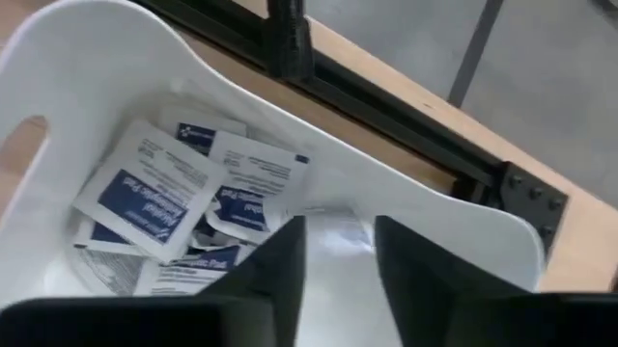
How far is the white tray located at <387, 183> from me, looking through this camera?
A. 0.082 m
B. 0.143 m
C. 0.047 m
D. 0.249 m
B.

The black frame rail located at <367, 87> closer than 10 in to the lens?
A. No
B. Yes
B.

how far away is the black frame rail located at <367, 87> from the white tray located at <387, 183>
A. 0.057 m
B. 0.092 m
A.

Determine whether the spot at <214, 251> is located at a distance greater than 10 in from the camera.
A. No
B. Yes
A.

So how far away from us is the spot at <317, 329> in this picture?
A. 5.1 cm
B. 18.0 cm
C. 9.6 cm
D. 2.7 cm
B.

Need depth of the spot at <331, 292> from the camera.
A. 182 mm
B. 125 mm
A.

